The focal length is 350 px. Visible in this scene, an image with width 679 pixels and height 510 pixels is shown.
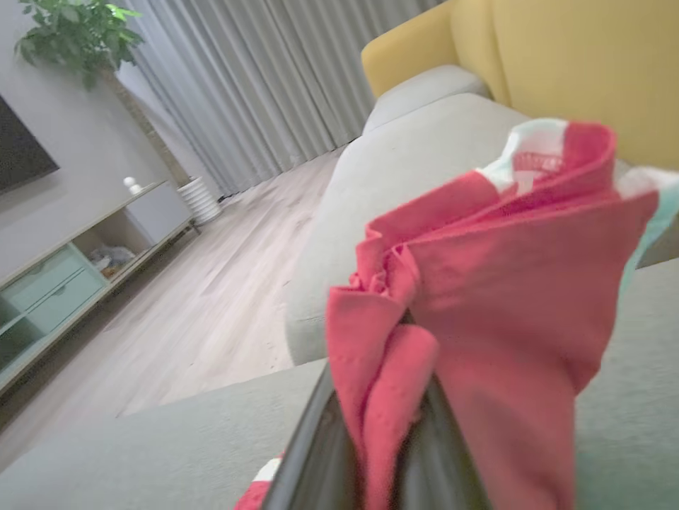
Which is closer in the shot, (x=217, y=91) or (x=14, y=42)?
(x=14, y=42)

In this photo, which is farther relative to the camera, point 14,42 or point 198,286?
point 14,42

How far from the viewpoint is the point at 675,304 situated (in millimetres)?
212

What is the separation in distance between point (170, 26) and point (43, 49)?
3.401ft

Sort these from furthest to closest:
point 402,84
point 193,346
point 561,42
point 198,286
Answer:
point 402,84, point 198,286, point 193,346, point 561,42

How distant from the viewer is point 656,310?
214 millimetres

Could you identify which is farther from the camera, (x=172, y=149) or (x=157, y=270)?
(x=172, y=149)

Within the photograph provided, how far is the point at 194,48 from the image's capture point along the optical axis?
334.0 cm

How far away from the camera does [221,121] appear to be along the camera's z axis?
3.626m

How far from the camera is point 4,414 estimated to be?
1721mm

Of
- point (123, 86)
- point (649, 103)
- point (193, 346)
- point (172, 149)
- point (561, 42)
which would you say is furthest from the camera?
point (172, 149)

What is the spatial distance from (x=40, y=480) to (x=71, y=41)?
3.260 m

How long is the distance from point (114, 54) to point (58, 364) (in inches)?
87.83

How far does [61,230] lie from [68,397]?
4.452 ft

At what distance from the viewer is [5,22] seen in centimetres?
250.9

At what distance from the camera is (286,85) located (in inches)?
132.69

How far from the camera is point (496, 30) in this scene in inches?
45.16

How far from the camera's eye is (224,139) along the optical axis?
12.161 feet

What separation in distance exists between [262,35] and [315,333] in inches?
134.58

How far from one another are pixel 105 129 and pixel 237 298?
2285 millimetres

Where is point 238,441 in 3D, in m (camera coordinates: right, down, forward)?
(-0.085, 0.158, 0.292)

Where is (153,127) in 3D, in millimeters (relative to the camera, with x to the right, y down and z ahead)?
(-1533, -1044, 3111)

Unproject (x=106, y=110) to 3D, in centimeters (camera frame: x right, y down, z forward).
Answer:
(-186.0, -114.8, 303.1)
